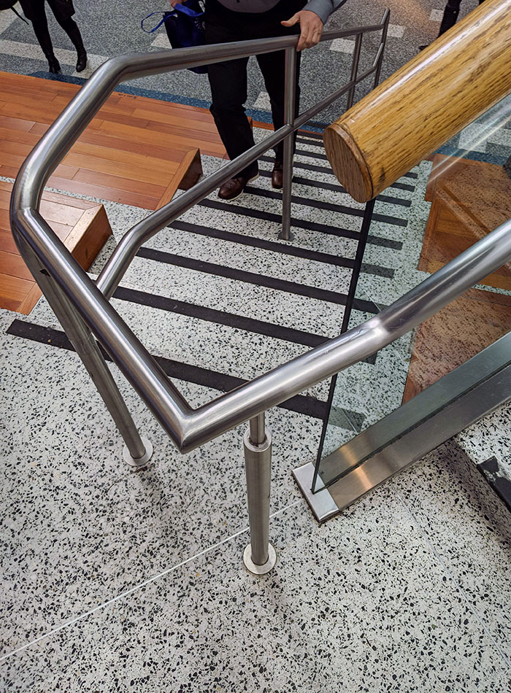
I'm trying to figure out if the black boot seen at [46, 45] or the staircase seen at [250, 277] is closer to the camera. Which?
I'd say the staircase.

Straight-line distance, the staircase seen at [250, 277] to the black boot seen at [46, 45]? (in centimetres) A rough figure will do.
Roughly 247 cm in a straight line.

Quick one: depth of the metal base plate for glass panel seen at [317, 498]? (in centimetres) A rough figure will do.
About 151 cm from the camera.

